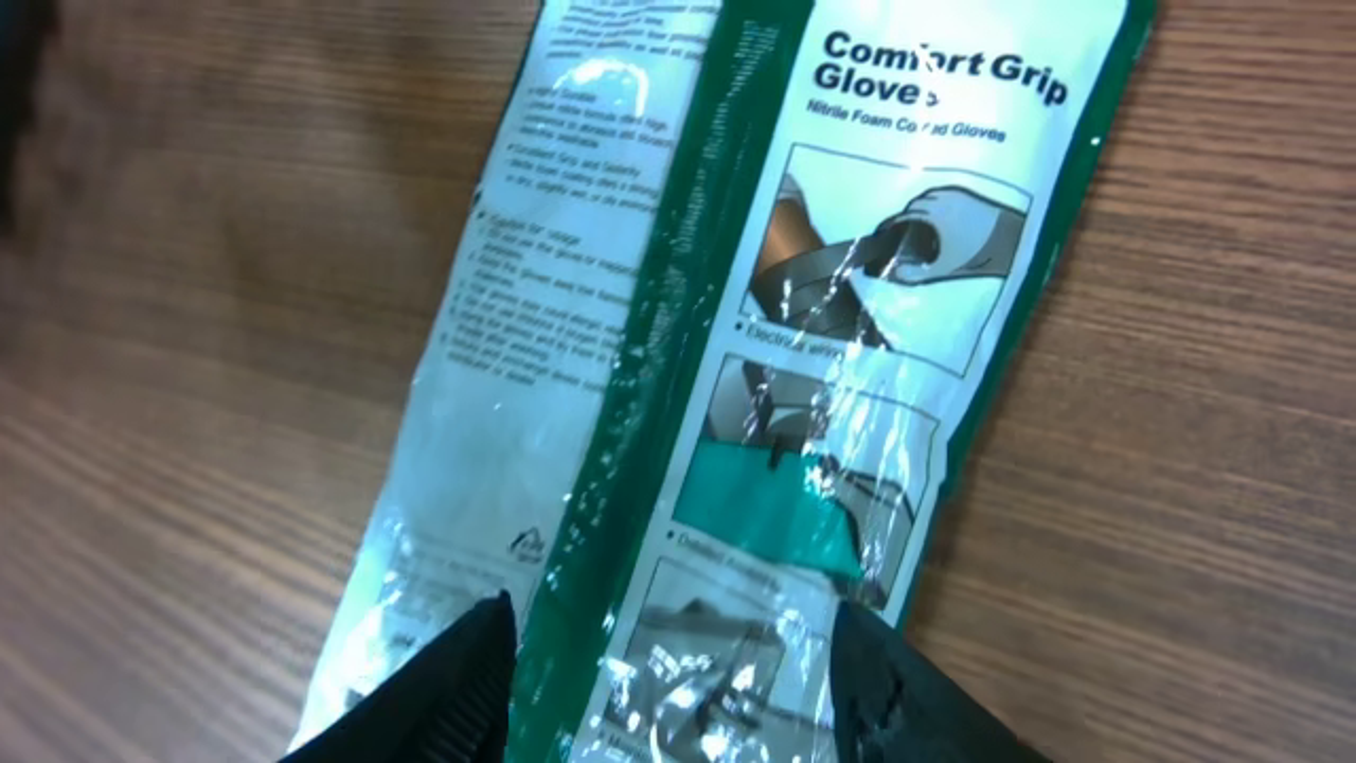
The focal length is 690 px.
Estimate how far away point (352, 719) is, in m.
0.061
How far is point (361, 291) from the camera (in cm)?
20.0
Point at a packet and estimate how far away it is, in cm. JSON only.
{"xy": [789, 170], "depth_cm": 14.8}
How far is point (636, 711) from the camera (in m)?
0.149
